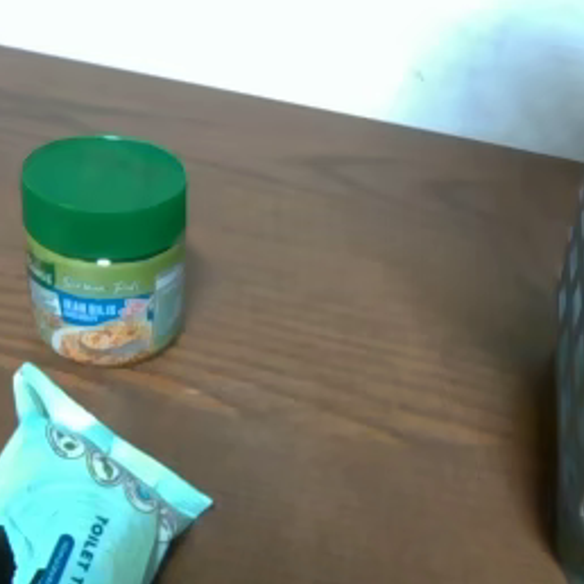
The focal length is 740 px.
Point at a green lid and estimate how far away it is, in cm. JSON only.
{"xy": [102, 184], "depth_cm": 29.6}
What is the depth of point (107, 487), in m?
0.232
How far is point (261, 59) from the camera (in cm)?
58.5
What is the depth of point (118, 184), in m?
0.298
